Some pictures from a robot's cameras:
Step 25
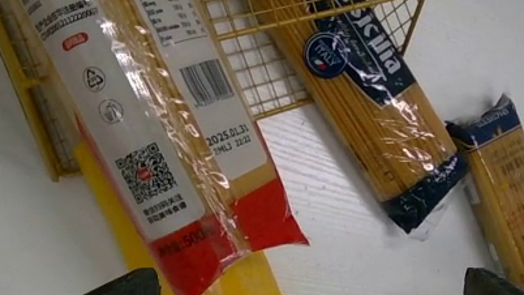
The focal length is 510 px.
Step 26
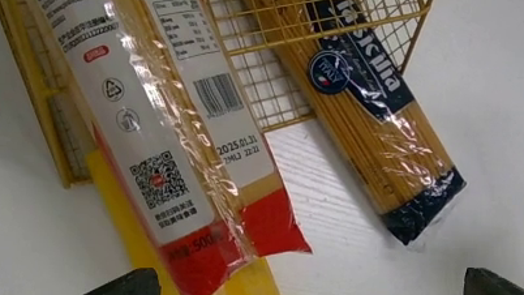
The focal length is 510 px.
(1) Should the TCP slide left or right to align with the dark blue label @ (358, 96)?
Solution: right
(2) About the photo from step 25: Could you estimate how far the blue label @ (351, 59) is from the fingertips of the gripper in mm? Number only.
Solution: 243
